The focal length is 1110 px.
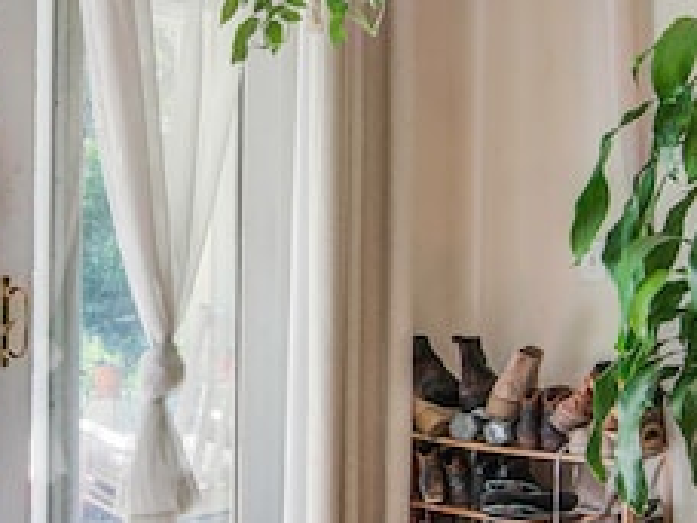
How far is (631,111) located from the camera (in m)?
2.91

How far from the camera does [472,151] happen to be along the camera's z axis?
11.7 feet

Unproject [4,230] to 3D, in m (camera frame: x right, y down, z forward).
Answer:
(-0.80, -0.07, 2.49)

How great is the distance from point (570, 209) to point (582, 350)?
412 mm

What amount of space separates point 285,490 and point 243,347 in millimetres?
424

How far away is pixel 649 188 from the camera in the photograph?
2.52 metres

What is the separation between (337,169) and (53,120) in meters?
0.81

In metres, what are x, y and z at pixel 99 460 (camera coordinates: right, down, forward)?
(-0.62, 0.50, 2.70)

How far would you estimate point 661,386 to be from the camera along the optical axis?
8.45ft

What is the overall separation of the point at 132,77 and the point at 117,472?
98 cm

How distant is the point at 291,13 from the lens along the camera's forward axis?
2.40 meters

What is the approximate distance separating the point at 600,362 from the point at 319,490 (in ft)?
2.86

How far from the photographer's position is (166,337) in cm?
265

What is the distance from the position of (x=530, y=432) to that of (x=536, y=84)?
1064 mm

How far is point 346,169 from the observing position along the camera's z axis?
3104mm

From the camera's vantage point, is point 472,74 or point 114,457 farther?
point 472,74

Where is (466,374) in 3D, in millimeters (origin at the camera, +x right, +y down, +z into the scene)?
(334, 334, 3316)

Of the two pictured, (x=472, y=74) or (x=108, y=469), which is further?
(x=472, y=74)

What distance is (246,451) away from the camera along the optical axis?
3107 millimetres

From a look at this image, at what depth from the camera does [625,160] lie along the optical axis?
313cm
